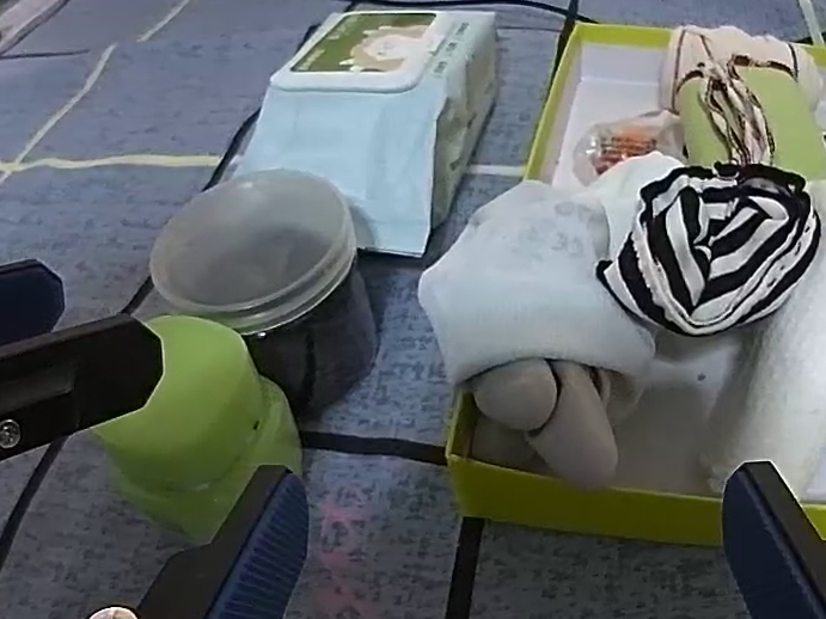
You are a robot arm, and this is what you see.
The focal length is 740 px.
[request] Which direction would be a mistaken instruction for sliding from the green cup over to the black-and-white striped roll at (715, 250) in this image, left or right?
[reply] left
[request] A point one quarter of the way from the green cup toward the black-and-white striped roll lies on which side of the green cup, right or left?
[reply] right
